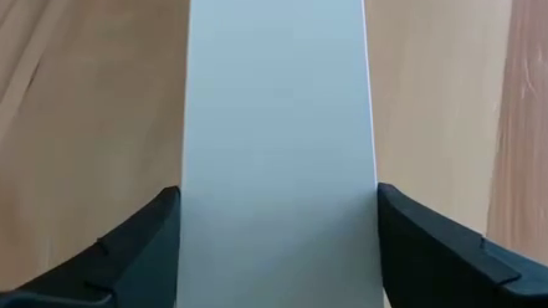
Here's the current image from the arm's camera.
Query: I need the actual distance from the surface at 143,245 to the surface at 543,190, not the on-screen one. Answer in cm.
Result: 14.2 cm
Query: how far away is the surface at 75,148 from the camera in this shot
Answer in cm.
Result: 13.3 cm
Query: Of the surface at 143,245 and the surface at 525,8, is the latter farther from the camera?
Result: Yep
Query: How far does the camera sit from the surface at 543,190? Answer in cm.
Result: 14.8 cm
Query: Need depth of the surface at 447,97 from the camera. Answer in cm.
Result: 14.8 cm
Query: What's the range from the camera to the surface at 426,154? Answer in cm.
Result: 14.4 cm
Query: need distance the surface at 75,148 to the surface at 447,97
Answer in cm.
Result: 13.3 cm
Query: So how far away from us is the surface at 180,58 in this picture? Answer in cm.
Result: 14.4 cm
